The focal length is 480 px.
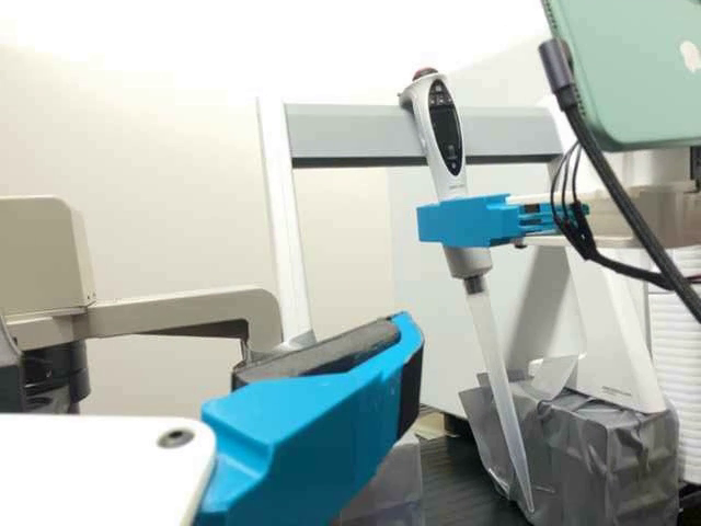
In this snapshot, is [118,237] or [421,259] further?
[118,237]

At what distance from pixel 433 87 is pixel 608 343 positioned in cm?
26.1

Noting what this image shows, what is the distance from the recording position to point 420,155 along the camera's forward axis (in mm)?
410

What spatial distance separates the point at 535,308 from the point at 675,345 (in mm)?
132

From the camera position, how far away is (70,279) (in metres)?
0.282

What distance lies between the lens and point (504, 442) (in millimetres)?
499

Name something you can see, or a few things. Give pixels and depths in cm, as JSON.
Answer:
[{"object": "pipette", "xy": [444, 122], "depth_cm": 38.7}]

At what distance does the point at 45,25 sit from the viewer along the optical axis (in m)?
0.843

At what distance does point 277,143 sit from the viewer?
0.375 metres

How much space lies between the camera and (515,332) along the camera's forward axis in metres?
0.542

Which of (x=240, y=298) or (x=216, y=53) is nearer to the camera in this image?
(x=240, y=298)

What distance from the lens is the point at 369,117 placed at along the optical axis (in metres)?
0.401

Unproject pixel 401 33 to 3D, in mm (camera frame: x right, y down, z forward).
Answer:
(107, -487, 1017)

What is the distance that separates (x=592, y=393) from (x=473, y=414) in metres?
0.135

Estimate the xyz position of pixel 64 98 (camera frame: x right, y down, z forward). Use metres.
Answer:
(-0.501, -0.290, 0.846)

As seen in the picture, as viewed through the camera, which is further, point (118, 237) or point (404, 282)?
point (118, 237)

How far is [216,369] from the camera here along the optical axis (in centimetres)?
94.8

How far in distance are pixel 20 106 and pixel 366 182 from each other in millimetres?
643
